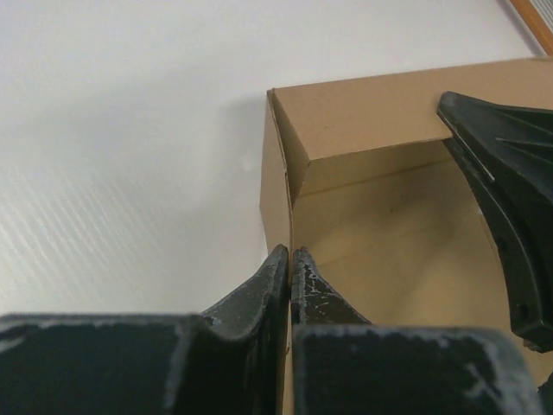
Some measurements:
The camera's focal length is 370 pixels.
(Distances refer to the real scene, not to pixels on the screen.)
line length the spot at (366, 96) to the spot at (273, 115) = 51 millimetres
line length the spot at (12, 80) to the spot at (337, 52) = 228 millimetres
line length the spot at (545, 233) to the spot at (496, 232) = 27 millimetres
camera range to the spot at (496, 232) = 171 millimetres
the spot at (273, 115) depth = 178 millimetres
the spot at (12, 80) distance to camera = 221 millimetres
the spot at (337, 52) depth value = 313 millimetres
nearer of the spot at (545, 233) and the spot at (477, 21) = the spot at (545, 233)
